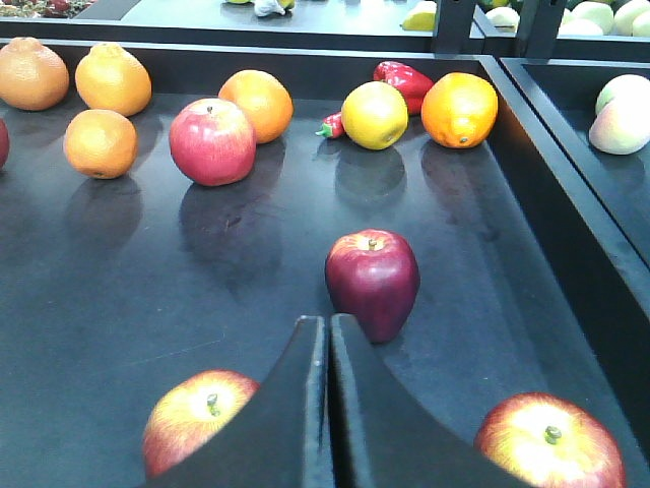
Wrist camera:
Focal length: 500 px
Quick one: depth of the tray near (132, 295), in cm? ~44.5 cm
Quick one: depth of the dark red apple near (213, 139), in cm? ~53.5 cm
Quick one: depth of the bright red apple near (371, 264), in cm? ~36.9 cm
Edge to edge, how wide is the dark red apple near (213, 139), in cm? ~9.2 cm
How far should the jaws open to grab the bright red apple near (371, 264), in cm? ~7.0 cm
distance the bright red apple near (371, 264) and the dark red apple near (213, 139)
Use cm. ~25.6 cm
